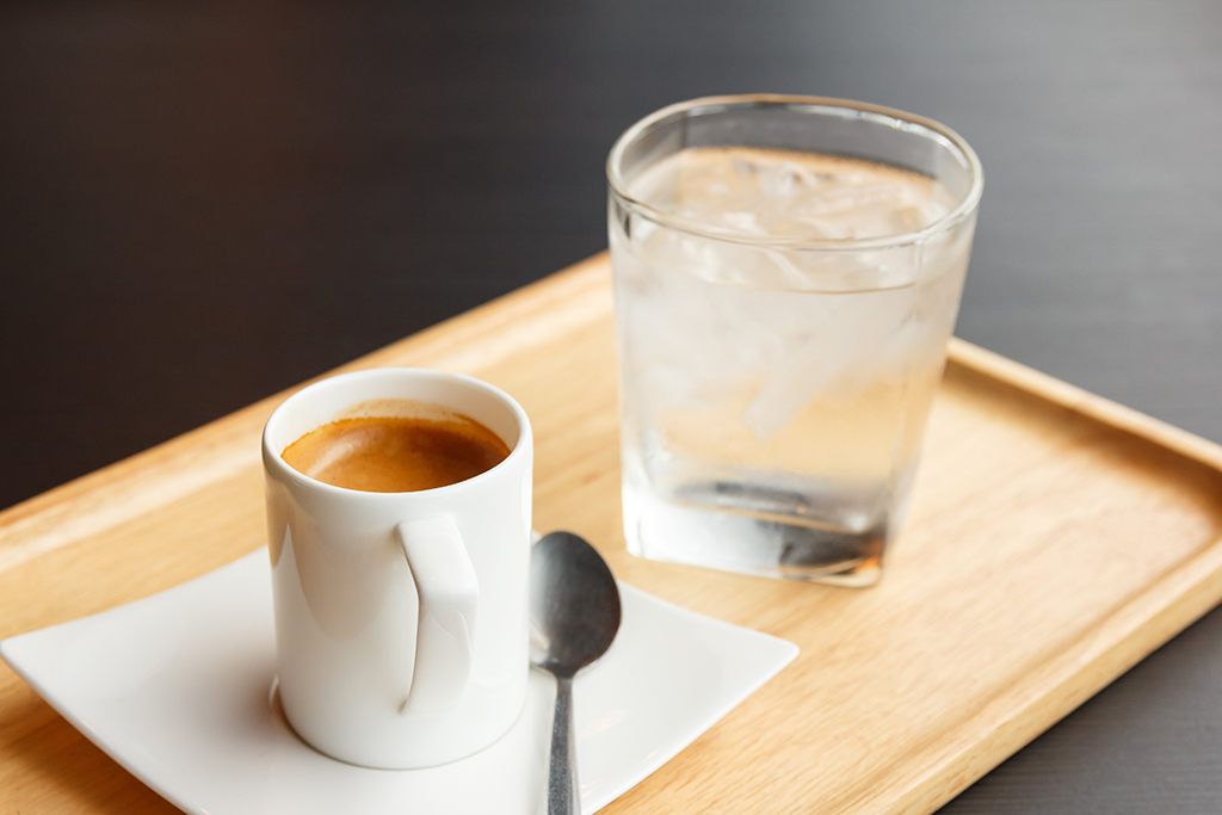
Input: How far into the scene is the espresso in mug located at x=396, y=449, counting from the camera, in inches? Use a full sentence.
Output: The estimated depth of the espresso in mug located at x=396, y=449 from the camera is 15.4 inches.
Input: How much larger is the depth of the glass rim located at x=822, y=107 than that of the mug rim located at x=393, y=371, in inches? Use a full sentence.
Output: The extra depth of the glass rim located at x=822, y=107 over the mug rim located at x=393, y=371 is 2.8 inches.
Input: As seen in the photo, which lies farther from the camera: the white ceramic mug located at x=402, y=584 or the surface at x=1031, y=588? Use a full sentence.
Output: In terms of distance to the camera, between the white ceramic mug located at x=402, y=584 and the surface at x=1031, y=588 the larger belongs to the surface at x=1031, y=588.
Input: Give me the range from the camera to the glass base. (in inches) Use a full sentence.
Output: The distance between the camera and the glass base comes out to 17.9 inches.
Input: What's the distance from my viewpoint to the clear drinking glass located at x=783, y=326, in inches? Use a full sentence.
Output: The range from the camera to the clear drinking glass located at x=783, y=326 is 16.8 inches.
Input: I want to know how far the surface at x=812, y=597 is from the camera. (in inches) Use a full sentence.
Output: The picture puts the surface at x=812, y=597 at a depth of 17.7 inches.
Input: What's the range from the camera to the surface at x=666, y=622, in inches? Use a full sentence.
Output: The camera is separated from the surface at x=666, y=622 by 16.4 inches.
